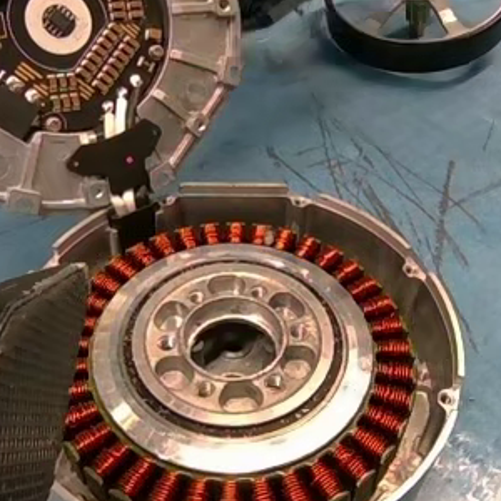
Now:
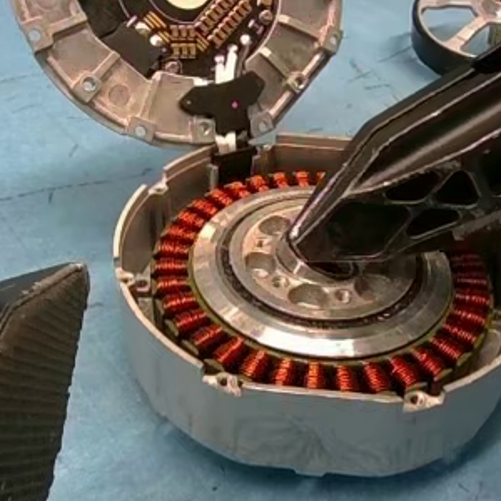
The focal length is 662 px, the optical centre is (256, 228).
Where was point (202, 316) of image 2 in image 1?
[105, 432]
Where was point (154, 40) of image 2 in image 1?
[30, 95]
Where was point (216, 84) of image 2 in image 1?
[105, 138]
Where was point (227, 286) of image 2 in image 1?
[131, 391]
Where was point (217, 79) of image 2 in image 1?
[107, 131]
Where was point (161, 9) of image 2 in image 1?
[33, 58]
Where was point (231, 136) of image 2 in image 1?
[128, 194]
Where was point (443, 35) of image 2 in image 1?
[358, 17]
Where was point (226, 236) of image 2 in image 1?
[128, 323]
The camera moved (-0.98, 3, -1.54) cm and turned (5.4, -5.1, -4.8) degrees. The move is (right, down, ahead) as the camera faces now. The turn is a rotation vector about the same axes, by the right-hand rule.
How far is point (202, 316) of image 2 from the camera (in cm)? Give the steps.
In image 1: (105, 432)
Lens distortion: small
Corrected for the turn = (105, 432) rotated by (-5.4, 5.1, 4.8) degrees = (143, 487)
Shift in y = 487 - 316 = 171 px
Pixels from centre = 487 - 228 = 259 px
Depth = (focal length * move down - pixels from centre * move ahead) / shift = (662 * 3 - 259 * (-1.54)) / 171 = (1986 - (-398.86)) / 171 = 2384.86 / 171 = 13.9 cm
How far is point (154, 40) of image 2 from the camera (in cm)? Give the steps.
In image 1: (30, 95)
Lens distortion: small
Corrected for the turn = (30, 95) rotated by (-5.4, 5.1, 4.8) degrees = (106, 146)
Shift in y = 146 - 40 = 106 px
Pixels from centre = 146 - 228 = -82 px
Depth = (focal length * move down - pixels from centre * move ahead) / shift = (662 * 3 - (-82) * (-1.54)) / 106 = (1986 - 126.28) / 106 = 1859.72 / 106 = 17.5 cm
